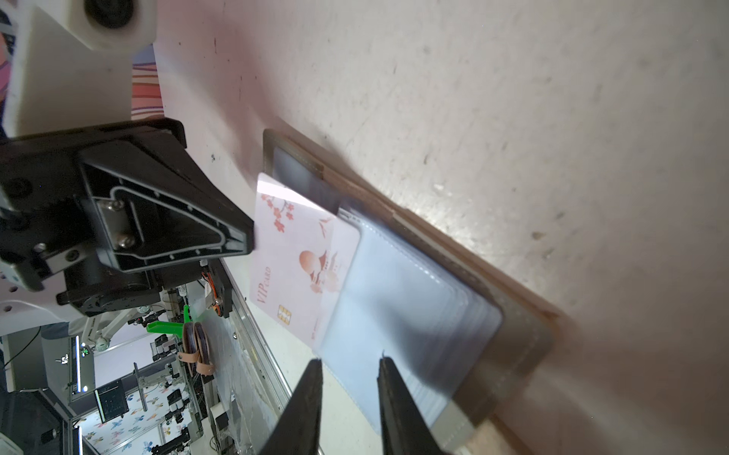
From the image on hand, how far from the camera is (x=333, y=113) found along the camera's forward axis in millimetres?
110

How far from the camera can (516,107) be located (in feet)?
0.200

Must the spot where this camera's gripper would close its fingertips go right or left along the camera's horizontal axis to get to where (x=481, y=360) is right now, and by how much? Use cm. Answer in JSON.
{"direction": "right", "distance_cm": 4.1}

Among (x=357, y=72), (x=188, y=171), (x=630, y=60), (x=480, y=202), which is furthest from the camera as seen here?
(x=188, y=171)

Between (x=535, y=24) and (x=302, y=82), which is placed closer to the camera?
(x=535, y=24)

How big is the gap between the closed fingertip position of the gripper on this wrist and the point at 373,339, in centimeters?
2.1

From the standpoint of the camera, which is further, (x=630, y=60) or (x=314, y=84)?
(x=314, y=84)

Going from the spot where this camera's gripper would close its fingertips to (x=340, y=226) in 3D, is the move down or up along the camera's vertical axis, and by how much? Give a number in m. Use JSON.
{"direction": "up", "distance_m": 0.051}

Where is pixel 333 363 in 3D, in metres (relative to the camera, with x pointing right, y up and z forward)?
(-0.010, -0.070, 0.140)

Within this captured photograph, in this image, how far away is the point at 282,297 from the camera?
14.4 cm

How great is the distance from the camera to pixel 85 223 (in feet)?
0.457

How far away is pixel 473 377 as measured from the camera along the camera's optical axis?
0.080 m

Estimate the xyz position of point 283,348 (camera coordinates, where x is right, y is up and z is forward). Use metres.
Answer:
(-0.061, -0.103, 0.231)

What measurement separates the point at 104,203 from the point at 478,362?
0.567 feet

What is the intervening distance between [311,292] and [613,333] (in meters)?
0.110

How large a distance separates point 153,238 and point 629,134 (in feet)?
0.632

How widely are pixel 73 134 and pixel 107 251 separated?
56 millimetres

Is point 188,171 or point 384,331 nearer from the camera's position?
point 384,331

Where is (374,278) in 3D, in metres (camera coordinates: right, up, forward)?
(0.010, -0.020, 0.104)

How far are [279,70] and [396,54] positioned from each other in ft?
0.265

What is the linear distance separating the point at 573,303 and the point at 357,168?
0.263 ft

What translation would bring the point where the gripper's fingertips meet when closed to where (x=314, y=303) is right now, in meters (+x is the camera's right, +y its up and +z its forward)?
(-0.018, 0.013, 0.040)

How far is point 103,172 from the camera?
0.389ft

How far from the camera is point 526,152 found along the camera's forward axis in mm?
62

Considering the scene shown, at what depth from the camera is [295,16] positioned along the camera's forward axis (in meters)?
0.115

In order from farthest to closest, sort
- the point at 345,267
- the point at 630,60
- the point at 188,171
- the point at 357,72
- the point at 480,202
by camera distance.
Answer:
the point at 188,171 → the point at 345,267 → the point at 357,72 → the point at 480,202 → the point at 630,60

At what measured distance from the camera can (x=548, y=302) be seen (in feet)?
0.216
